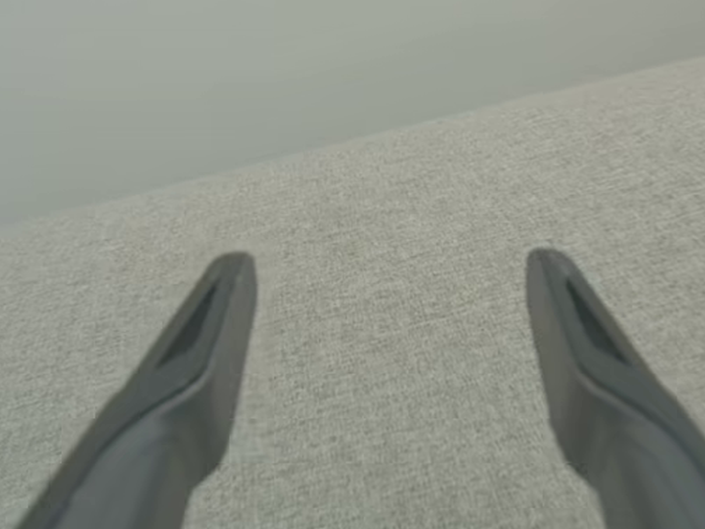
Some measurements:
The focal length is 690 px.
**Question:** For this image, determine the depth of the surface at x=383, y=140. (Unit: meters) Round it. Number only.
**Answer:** 0.35

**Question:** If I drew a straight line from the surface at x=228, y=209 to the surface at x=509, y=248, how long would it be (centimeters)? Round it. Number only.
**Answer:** 13

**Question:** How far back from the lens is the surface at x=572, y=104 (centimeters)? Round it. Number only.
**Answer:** 34

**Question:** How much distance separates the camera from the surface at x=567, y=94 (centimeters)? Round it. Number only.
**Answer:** 35

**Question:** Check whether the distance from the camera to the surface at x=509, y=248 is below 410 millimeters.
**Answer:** Yep.

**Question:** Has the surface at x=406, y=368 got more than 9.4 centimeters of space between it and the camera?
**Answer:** Yep.

